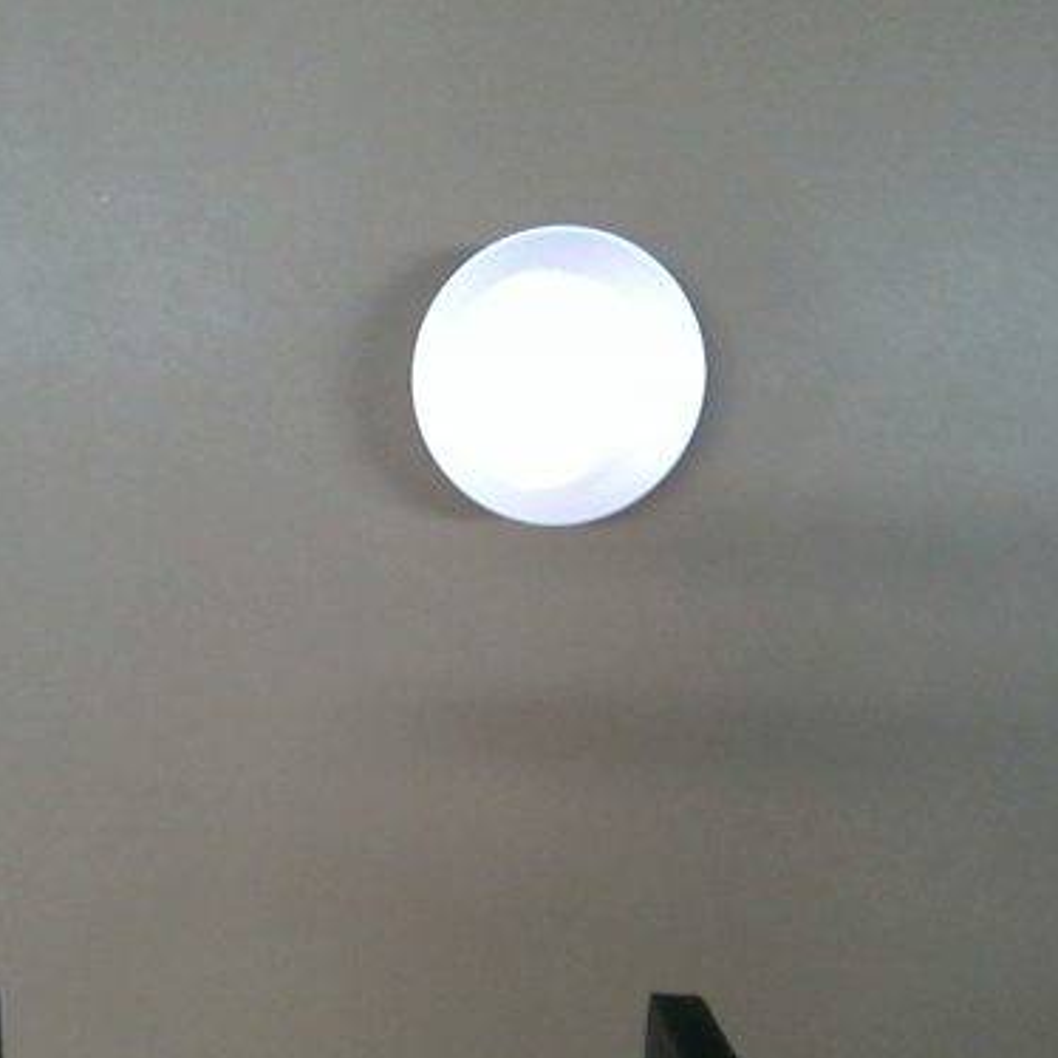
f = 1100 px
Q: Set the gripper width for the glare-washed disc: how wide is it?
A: ~12.9 cm
